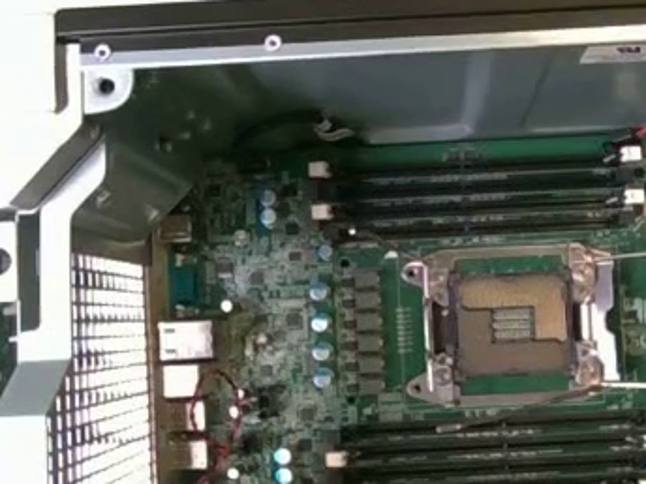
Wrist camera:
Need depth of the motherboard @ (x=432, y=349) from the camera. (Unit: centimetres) 35.5 cm.
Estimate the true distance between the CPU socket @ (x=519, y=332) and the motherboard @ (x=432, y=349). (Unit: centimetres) I'd say 4.2 cm.
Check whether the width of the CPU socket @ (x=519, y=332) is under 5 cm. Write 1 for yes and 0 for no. 0
